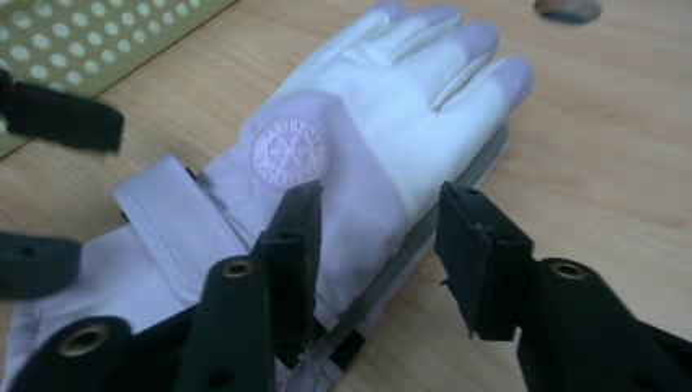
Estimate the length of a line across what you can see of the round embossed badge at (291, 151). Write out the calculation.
Physical size ~ 2.8 cm
Endpoints: (254, 164), (323, 141)
Size in the image = sqrt((323 - 254)**2 + (164 - 141)**2) = 73 px
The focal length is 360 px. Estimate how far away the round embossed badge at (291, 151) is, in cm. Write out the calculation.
Distance = focal length * physical size / size in the image = 360 * 2.8 / 73 = 13.8 cm
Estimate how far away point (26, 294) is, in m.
0.106
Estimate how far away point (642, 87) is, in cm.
23.2
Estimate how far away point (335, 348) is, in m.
0.152
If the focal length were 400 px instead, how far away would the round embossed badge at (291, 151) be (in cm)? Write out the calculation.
Distance = focal length * physical size / size in the image = 400 * 2.8 / 73 = 15.3 cm
